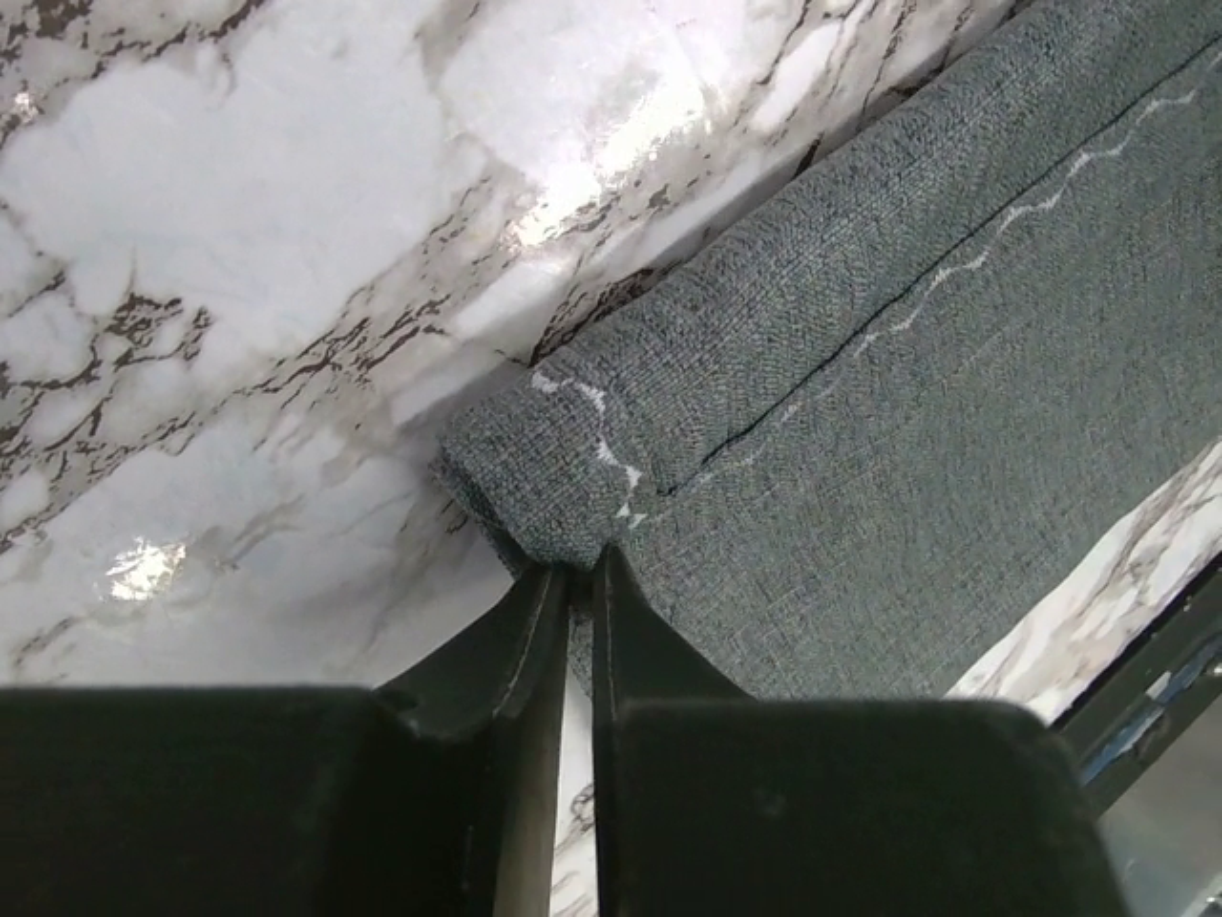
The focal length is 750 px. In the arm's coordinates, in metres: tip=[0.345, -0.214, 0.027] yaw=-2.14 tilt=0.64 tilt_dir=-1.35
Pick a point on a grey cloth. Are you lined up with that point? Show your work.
Grey cloth: at (863, 430)
Where the gripper would land, going straight down: (564, 540)
Gap right in the image ≈ 0.073 m
Gap up in the image ≈ 0.014 m
Image right, in the arm's axes = (cos(yaw), sin(yaw)) = (cos(-2.14), sin(-2.14)) = (-0.539, -0.842)
Image up, in the arm's axes = (-sin(yaw), cos(yaw)) = (0.842, -0.539)
Move = gap right × image right + gap up × image up = 0.073 × (-0.539, -0.842) + 0.014 × (0.842, -0.539) = (-0.028, -0.069) m
Target = tip + move = (0.345, -0.214) + (-0.028, -0.069) = (0.317, -0.283) m
Distance to move = √((-0.028)² + (-0.069)²) = 0.074 m
Lined up (within 0.02 m)? 0.074 ≥ 0.02, so no
